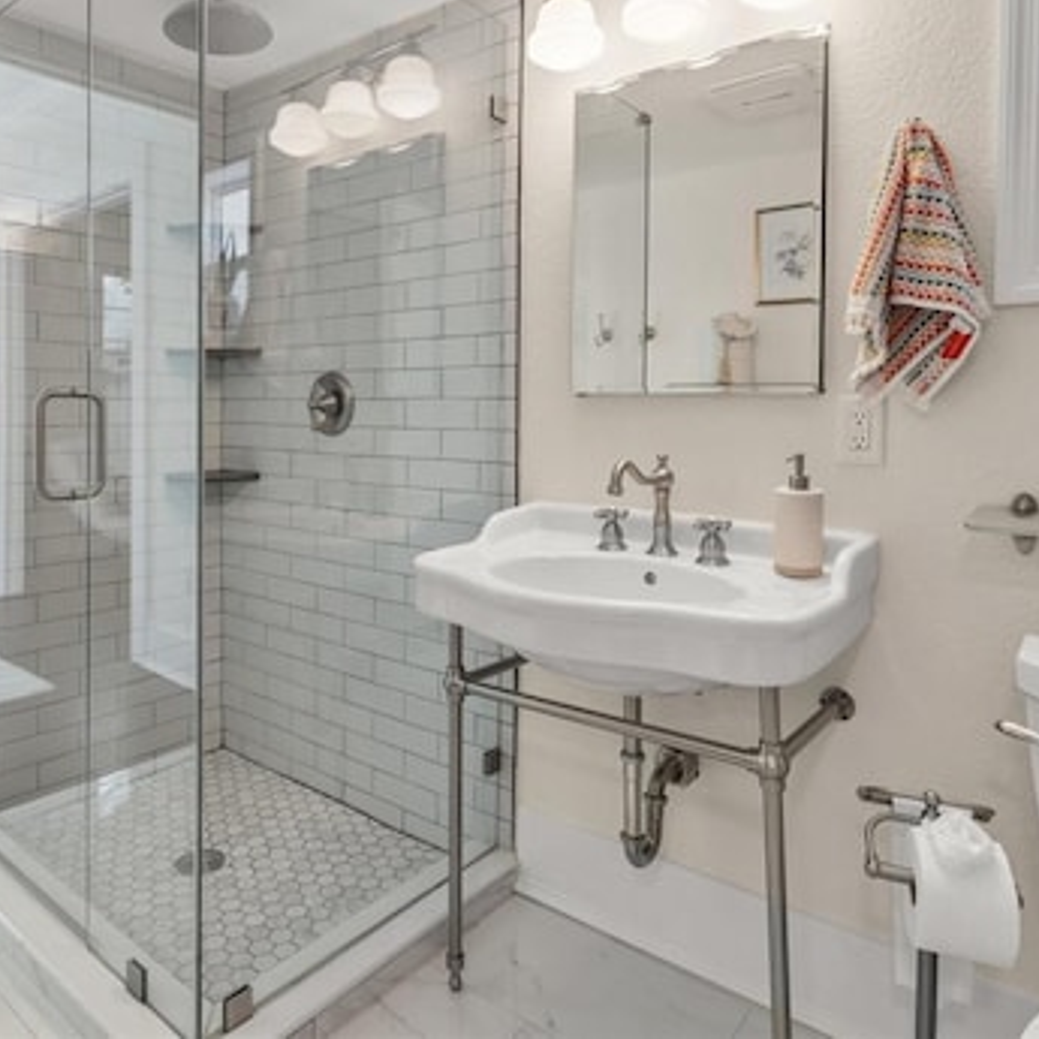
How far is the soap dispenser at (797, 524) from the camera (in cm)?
158.4
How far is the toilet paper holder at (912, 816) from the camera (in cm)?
124.7
